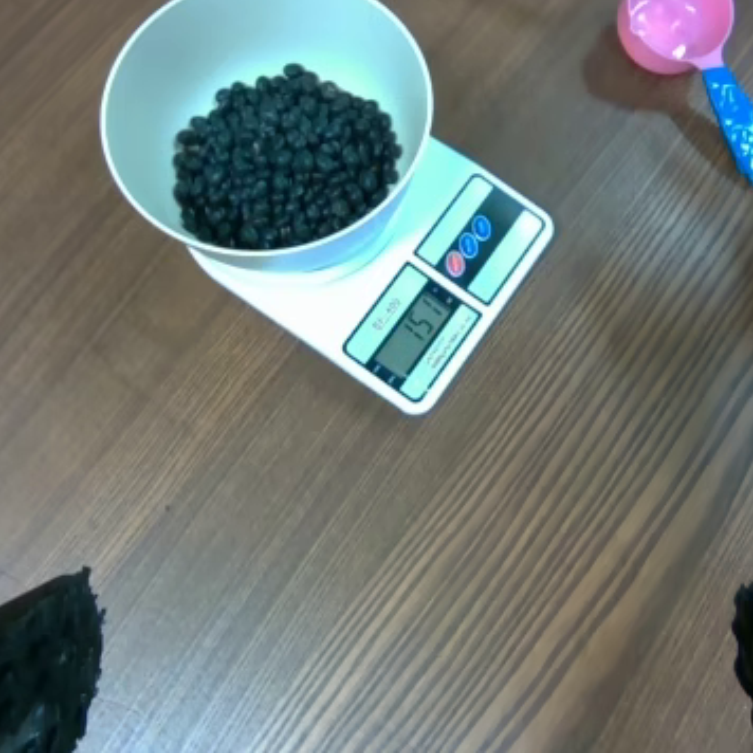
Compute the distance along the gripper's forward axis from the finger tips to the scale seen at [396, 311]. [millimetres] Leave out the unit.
308
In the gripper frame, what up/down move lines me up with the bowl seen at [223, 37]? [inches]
up: 2.9
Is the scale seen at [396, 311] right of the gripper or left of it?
left
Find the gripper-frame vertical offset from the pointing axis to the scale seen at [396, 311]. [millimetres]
down: 73
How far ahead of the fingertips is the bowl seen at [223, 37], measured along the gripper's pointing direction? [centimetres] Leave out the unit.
36.1
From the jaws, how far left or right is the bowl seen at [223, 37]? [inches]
left: 4.8
